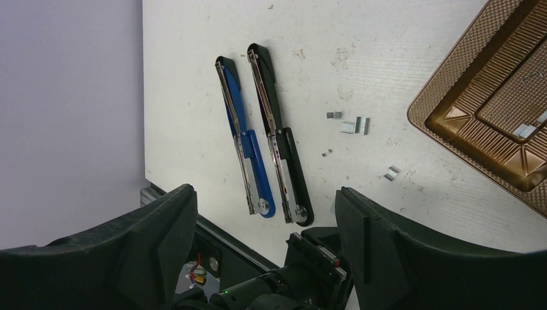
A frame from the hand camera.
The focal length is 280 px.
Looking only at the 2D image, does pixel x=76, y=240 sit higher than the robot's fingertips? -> No.
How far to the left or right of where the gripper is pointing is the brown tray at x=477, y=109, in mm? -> That's 202 mm right.
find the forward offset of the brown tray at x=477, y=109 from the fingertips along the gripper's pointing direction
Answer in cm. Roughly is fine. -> Estimated 12 cm.
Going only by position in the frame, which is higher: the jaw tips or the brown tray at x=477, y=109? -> In the frame, the brown tray at x=477, y=109 appears higher than the jaw tips.
